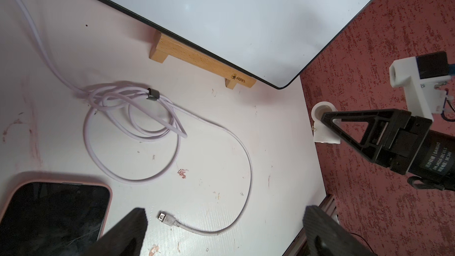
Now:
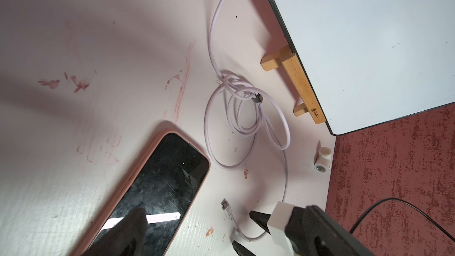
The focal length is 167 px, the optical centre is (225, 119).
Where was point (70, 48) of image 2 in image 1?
out of view
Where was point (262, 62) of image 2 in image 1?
[151, 56]
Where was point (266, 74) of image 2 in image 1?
[163, 65]
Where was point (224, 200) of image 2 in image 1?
[160, 212]
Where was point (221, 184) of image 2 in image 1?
[149, 198]
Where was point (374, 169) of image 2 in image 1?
[348, 99]
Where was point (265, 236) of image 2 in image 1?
[239, 219]
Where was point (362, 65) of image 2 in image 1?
[246, 11]
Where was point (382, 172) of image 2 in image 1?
[355, 99]
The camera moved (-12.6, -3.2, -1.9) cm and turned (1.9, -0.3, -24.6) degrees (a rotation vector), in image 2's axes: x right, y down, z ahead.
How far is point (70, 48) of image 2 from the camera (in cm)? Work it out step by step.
In image 1: out of view, so can't triangulate
Depth by eye ≈ 11.7 cm
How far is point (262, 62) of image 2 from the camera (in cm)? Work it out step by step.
In image 1: (151, 56)
Lens distortion: small
Corrected for the turn = (151, 56) rotated by (-1.9, 0.3, 24.6) degrees = (184, 38)
Disparity in x = 184 − 262 = -78 px
Pixels from centre = 184 − 225 = -41 px
Depth = (focal length × move right − pixels from centre × move ahead) ÷ disparity = (167 × (-12.6) − (-41) × (-1.9)) ÷ (-78) = (-2104.2 − 77.9) ÷ (-78) = -2182.1 ÷ (-78) = 28.0 cm
